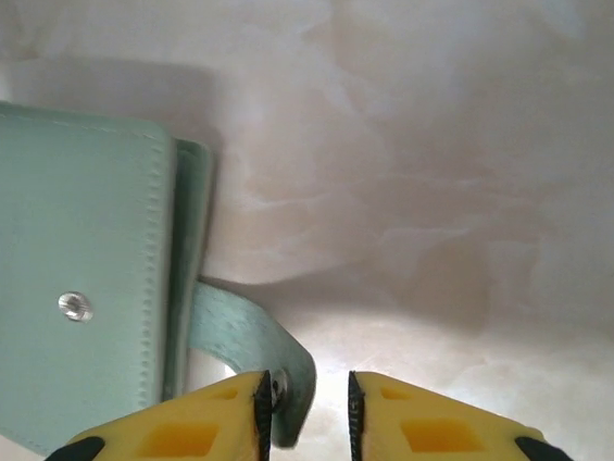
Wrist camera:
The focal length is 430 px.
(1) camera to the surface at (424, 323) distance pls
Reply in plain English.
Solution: Close to 0.114m.
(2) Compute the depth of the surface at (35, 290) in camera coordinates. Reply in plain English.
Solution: 0.118m or so.
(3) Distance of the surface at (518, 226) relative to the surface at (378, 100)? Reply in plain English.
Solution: roughly 0.047m
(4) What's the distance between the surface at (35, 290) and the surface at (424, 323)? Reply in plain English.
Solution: Estimated: 0.108m.
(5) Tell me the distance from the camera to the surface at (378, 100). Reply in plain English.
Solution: Somewhere near 0.108m.
